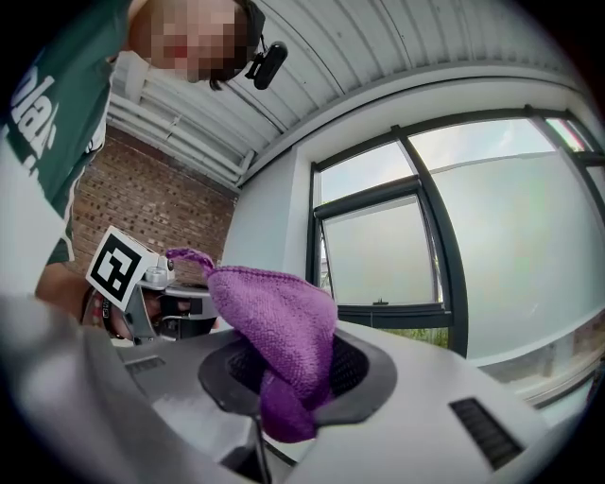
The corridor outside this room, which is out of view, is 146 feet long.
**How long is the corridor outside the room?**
146 feet

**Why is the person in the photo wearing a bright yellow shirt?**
The person's shirt is dark green, not bright yellow.

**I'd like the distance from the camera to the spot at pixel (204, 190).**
1.519 m or so.

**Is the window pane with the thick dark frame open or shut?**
Slightly open

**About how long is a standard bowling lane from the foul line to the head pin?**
A standard bowling lane is 60 feet, or about 18.3 metres, from the foul line to the head pin.

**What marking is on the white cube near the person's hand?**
A black and white square code

